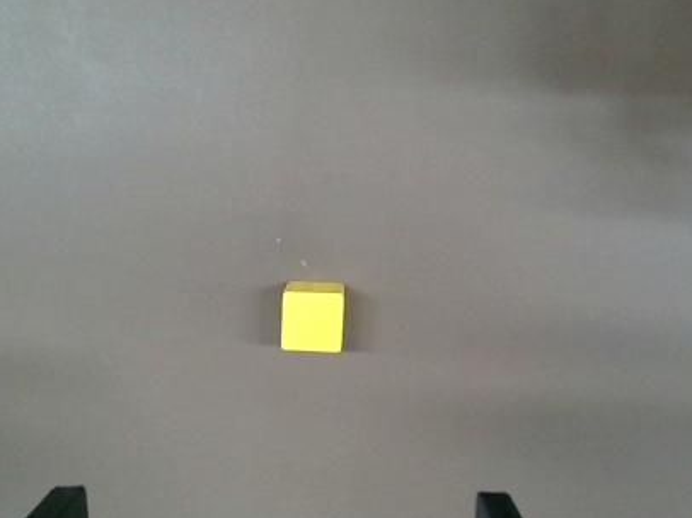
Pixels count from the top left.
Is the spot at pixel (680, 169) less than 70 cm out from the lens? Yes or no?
Yes
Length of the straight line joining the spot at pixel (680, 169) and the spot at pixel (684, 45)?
10.3 cm
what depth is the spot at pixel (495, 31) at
55.2 cm
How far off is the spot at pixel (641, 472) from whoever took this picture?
60.6 cm
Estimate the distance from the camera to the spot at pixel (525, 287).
58.2 cm
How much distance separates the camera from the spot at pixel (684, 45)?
55.3 cm
